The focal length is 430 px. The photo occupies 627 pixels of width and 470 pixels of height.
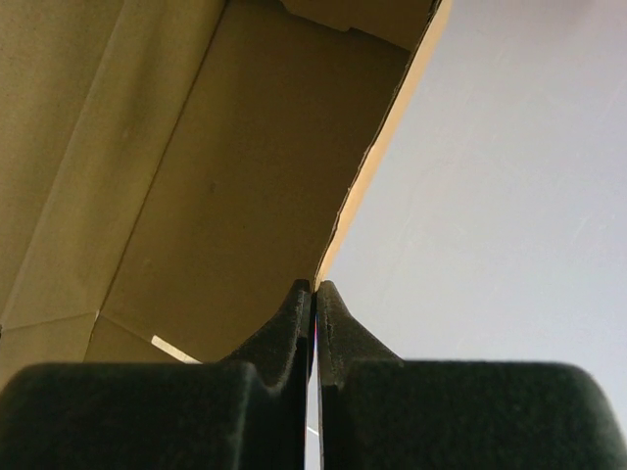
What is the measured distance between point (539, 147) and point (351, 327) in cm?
52.0

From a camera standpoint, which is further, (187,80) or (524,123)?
(524,123)

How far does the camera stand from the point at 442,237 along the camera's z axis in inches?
23.34

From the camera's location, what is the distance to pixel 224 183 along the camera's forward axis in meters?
0.20

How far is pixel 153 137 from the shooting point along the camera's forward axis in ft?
0.64

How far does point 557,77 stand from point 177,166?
0.48 metres

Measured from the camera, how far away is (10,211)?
0.466 feet

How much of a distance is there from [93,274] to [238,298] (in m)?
0.07

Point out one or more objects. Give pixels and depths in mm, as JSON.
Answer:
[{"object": "box wall", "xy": [187, 176], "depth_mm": 208}]

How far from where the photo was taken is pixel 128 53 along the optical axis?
16.1 cm

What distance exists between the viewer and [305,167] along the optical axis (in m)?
0.20

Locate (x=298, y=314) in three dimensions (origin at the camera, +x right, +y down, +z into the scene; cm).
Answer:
(-0.4, 2.0, 10.6)

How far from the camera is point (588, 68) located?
1.588 ft

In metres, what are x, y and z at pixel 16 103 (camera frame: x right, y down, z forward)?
(-0.089, -0.040, 0.128)

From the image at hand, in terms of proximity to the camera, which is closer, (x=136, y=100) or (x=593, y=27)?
(x=136, y=100)

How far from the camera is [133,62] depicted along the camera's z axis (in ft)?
0.54

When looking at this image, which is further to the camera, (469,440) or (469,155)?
(469,155)

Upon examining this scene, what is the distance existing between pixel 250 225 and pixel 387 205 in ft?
1.42
